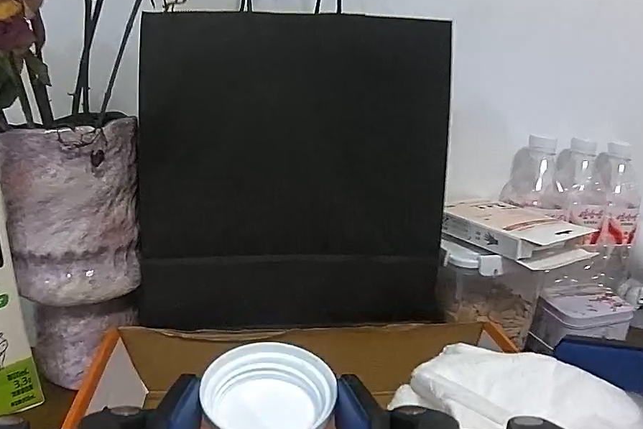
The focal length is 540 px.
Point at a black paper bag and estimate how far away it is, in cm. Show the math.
Location: (294, 147)
Edge pixels: (291, 325), (295, 13)
Size in pixels = √((295 − 291)² + (325 − 13)²) = 312 px
Real size ≈ 25.8 cm
Depth = focal length × real size ÷ size in pixels = 540 × 25.8 ÷ 312 = 44.7 cm
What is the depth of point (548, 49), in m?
0.514
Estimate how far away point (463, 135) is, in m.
0.540
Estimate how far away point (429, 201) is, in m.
0.429
